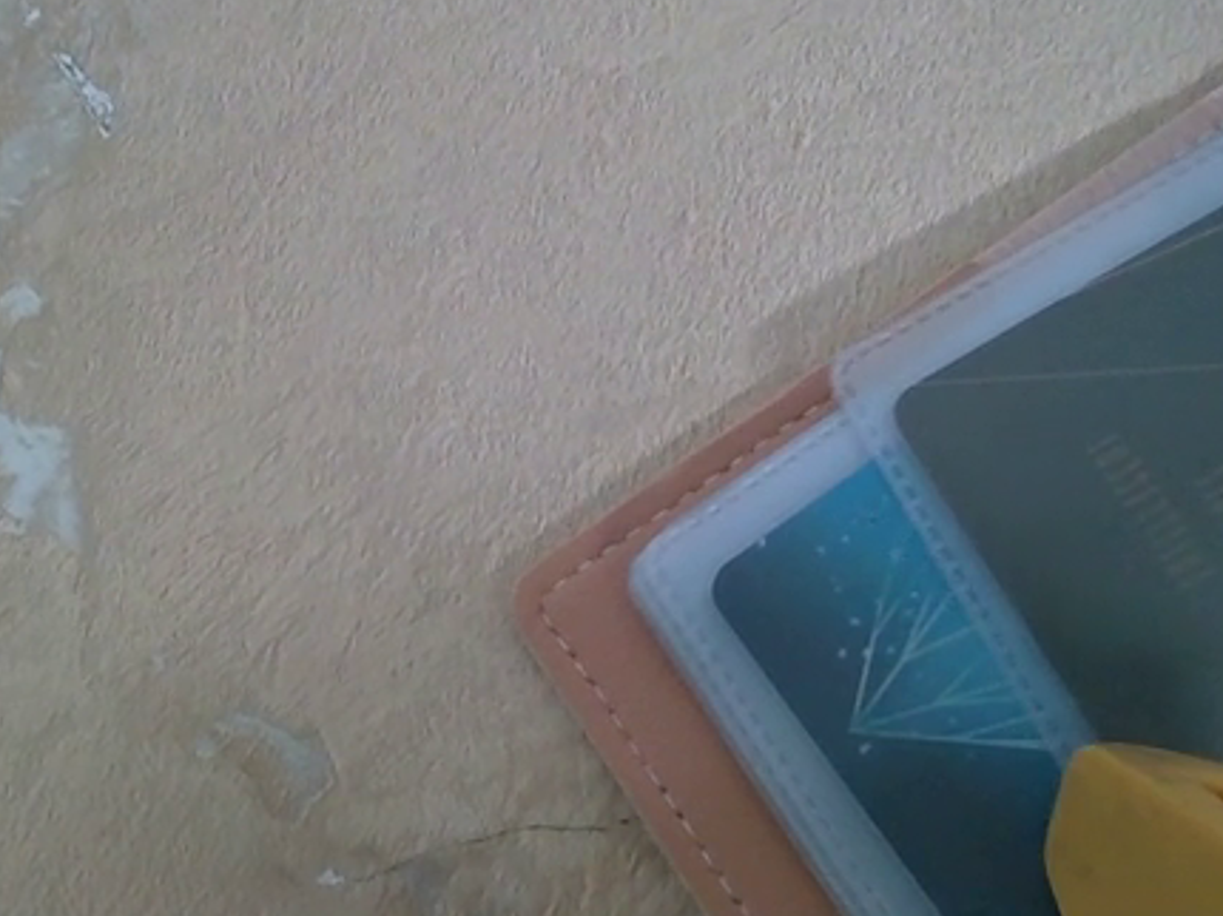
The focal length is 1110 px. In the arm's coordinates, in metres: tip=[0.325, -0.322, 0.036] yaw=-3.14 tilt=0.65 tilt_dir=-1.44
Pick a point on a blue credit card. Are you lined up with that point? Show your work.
Blue credit card: pixel (837, 601)
Spot straight below the gripper: (506, 777)
Offset right in the image ≈ 0.032 m
Offset up in the image ≈ 0.017 m
Image right, in the arm's axes = (cos(yaw), sin(yaw)) = (cos(-3.14), sin(-3.14)) = (-1.000, -0.002)
Image up, in the arm's axes = (-sin(yaw), cos(yaw)) = (0.002, -1.000)
Move = offset right * image right + offset up * image up = 0.032 * (-1.000, -0.002) + 0.017 * (0.002, -1.000) = (-0.032, -0.017) m
Goal = tip + move = (0.325, -0.322) + (-0.032, -0.017) = (0.293, -0.339) m
Distance to move = sqrt((-0.032)^2 + (-0.017)^2) = 0.036 m
Lined up (within 0.02 m)? 0.036 >= 0.02, so no
